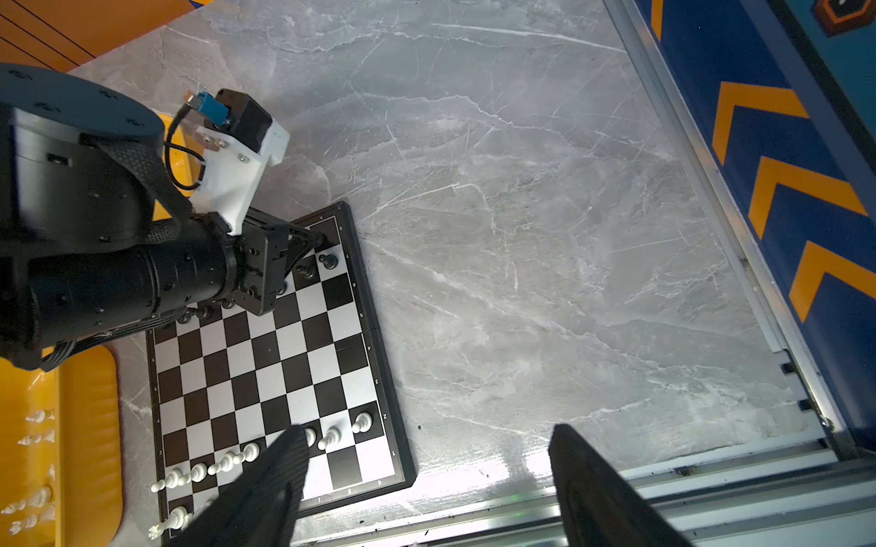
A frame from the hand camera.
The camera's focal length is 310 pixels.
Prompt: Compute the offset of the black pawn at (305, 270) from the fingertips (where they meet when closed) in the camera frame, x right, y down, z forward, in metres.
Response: (-0.131, -0.044, 0.240)

